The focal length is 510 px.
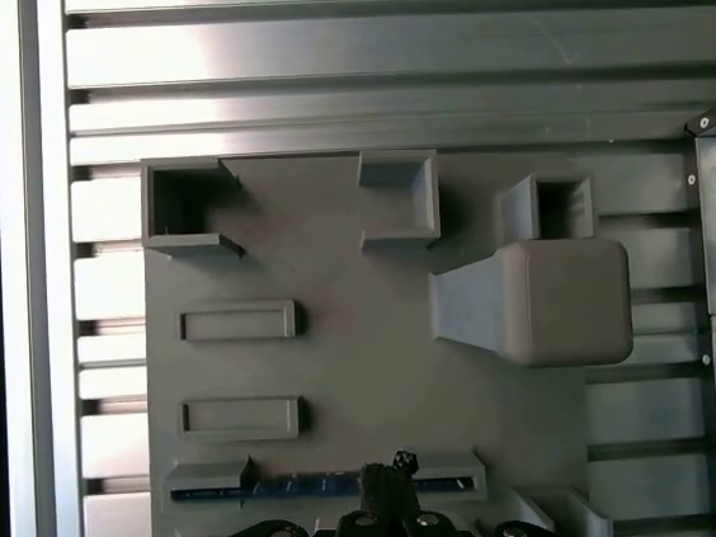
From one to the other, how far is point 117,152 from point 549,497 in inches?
10.87

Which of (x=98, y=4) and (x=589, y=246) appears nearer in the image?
(x=589, y=246)

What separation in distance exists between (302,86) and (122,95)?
0.093 meters

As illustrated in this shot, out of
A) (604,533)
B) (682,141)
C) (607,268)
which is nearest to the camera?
(607,268)

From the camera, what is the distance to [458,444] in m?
0.244

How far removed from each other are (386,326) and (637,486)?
15.5 cm

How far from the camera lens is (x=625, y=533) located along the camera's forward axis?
0.828ft

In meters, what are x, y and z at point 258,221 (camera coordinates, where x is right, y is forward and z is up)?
(-0.049, 0.248, 0.023)

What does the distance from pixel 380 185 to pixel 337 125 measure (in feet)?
0.131

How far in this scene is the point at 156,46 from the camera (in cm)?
26.0

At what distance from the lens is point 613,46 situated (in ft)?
0.883

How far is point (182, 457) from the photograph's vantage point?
239 millimetres

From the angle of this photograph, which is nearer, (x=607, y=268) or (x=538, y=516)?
(x=607, y=268)

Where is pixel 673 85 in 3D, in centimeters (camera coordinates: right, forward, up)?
(16.7, 26.9, 9.7)

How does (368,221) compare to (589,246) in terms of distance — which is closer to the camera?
(589,246)

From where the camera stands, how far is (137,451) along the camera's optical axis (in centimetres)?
24.5

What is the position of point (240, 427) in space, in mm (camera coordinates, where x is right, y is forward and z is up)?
(-55, 232, -74)

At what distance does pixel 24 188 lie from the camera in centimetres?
25.3

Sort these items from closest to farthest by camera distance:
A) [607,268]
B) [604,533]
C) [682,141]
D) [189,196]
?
[607,268] → [604,533] → [189,196] → [682,141]

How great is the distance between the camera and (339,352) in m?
0.245

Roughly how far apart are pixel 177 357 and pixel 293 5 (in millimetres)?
189

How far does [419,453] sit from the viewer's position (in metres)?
0.241

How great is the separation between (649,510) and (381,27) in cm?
28.6
